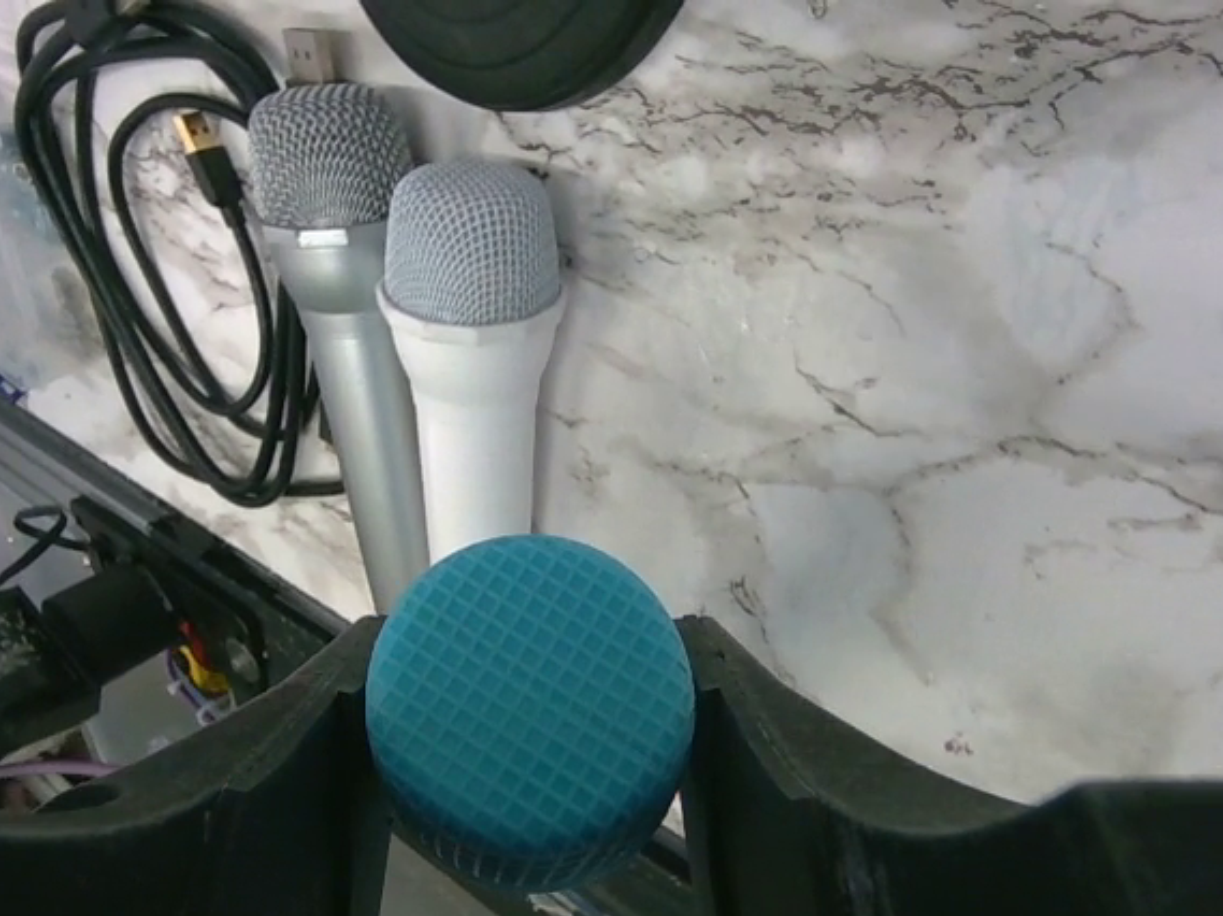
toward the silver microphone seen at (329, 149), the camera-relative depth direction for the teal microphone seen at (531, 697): farther
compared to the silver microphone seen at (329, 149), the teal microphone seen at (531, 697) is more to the right in this shot.
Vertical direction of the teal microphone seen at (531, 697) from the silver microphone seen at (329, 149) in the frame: down
